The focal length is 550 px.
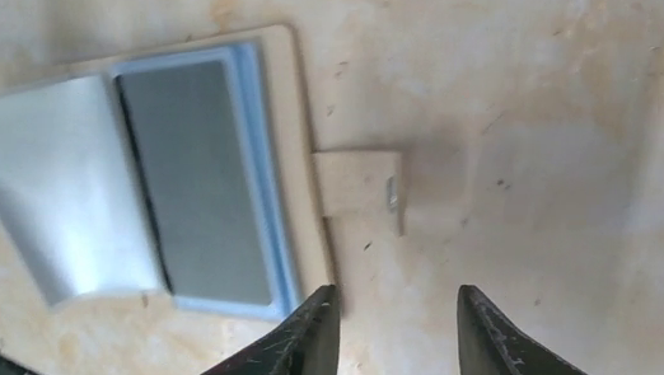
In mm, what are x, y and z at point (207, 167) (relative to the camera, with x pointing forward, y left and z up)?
(202, 42, 7)

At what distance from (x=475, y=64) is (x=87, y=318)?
9.31 inches

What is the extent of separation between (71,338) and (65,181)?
0.370 feet

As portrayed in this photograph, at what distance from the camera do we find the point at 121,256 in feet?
0.784

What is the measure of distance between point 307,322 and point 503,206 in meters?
0.073

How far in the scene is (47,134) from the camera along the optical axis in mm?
229

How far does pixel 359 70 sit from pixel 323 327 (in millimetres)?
86

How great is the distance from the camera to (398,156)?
0.168 m

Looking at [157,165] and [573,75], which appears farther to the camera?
[157,165]

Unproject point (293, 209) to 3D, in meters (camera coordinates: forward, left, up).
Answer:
(0.193, 0.013, -0.008)

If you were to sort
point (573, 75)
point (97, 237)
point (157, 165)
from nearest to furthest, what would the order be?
point (573, 75), point (157, 165), point (97, 237)

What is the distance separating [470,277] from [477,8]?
79mm

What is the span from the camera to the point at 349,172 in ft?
0.590

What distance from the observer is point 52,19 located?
0.784ft

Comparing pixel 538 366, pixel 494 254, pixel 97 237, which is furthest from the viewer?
pixel 97 237

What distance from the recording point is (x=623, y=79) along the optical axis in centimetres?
12.8

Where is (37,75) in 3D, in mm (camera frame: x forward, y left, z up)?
(255, 123, 47)

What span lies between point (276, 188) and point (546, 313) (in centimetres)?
9.6

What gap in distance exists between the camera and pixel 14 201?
0.806ft

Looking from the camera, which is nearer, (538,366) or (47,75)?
(538,366)

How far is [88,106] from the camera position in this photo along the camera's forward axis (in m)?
0.219

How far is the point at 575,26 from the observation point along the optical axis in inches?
5.17

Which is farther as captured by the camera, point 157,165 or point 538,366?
point 157,165
